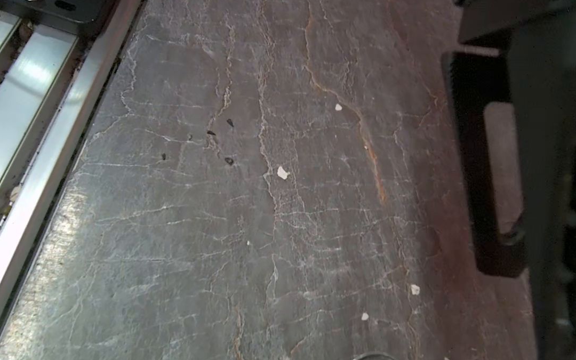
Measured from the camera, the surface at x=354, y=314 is 20.8 cm away.
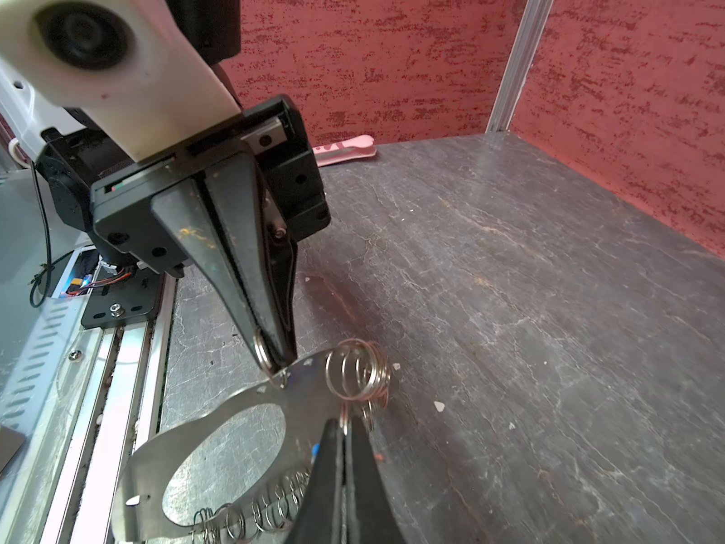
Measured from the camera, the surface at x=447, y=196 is 52.4 cm away.
